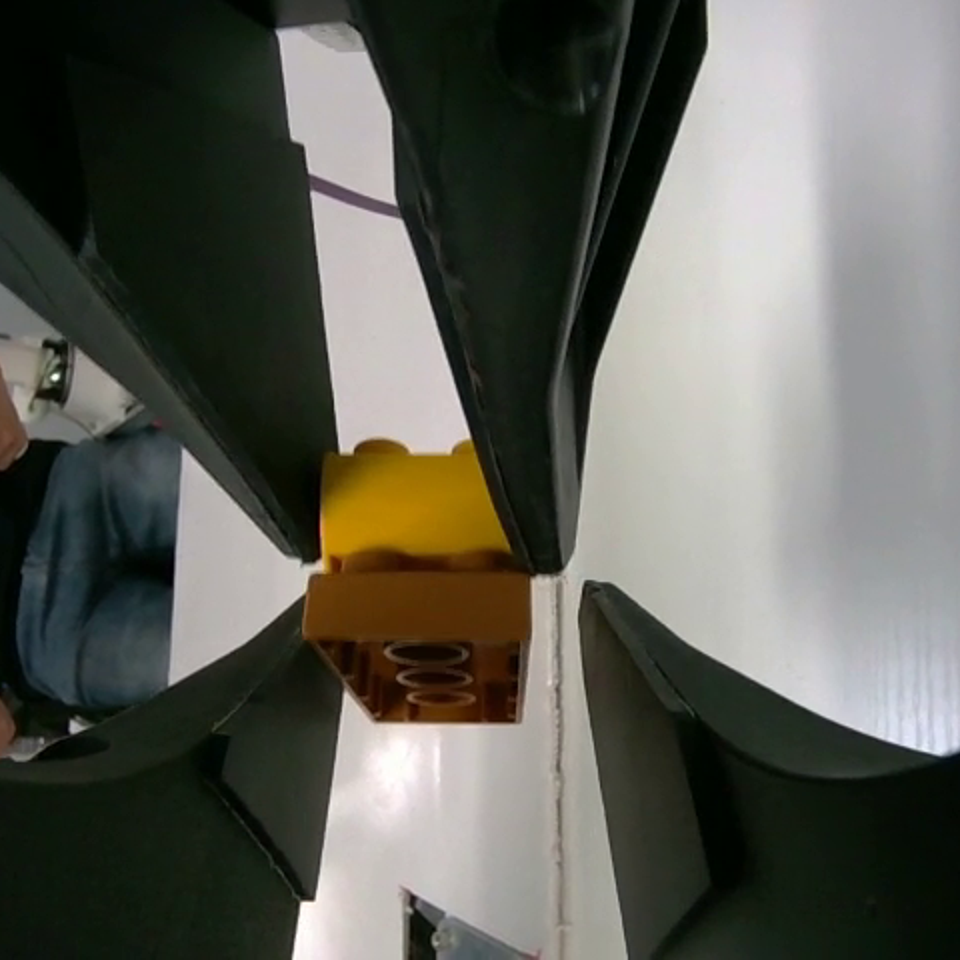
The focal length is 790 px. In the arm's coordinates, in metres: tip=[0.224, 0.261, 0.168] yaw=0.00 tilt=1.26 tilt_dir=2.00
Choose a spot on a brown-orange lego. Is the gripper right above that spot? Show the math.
Brown-orange lego: pixel (419, 645)
Going straight down, the gripper lands at: (904, 616)
Offset right in the picture ~ 0.018 m (measured in the arm's xy plane; from this camera angle, the point appears left of the landing spot)
Offset up in the picture ~ -0.007 m
Picture right, in the arm's axes = (cos(yaw), sin(yaw)) = (cos(0.00), sin(0.00)) = (1.000, 0.000)
Picture up, in the arm's axes = (-sin(yaw), cos(yaw)) = (0.000, 1.000)
Move = offset right * picture right + offset up * picture up = 0.018 * (1.000, 0.000) + (-0.007) * (0.000, 1.000) = (0.018, -0.007) m
Goal = tip + move = (0.224, 0.261) + (0.018, -0.007) = (0.242, 0.254) m
Length of the move = sqrt(0.018**2 + (-0.007)**2) = 0.019 m
Lined up (within 0.02 m)? 0.019 < 0.02, so yes
